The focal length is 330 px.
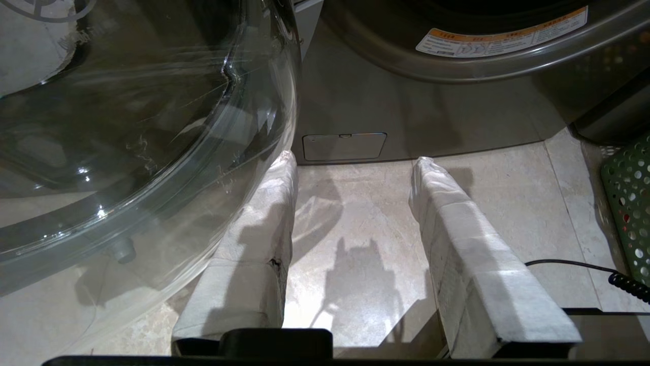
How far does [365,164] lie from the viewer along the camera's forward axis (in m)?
0.756

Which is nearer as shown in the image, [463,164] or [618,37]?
[618,37]

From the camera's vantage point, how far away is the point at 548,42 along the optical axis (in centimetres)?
48.1

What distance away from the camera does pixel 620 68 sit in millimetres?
526

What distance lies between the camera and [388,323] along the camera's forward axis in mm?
635

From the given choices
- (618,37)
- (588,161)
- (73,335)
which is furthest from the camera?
(588,161)

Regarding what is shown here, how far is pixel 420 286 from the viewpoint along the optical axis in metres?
0.660

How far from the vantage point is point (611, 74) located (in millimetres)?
538

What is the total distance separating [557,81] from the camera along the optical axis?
0.528 meters

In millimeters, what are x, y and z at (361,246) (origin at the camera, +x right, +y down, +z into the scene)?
(79, 124, 689)

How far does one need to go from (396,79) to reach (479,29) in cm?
12.8

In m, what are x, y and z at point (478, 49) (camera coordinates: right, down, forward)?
(0.231, -0.205, 0.483)

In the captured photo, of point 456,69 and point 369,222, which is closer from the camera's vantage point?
point 456,69

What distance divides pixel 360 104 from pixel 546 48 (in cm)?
28.8

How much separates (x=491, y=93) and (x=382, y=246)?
0.354 metres

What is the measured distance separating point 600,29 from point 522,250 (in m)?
0.423

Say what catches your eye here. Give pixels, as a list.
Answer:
- coiled black cable [624, 284]

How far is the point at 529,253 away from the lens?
0.683 metres
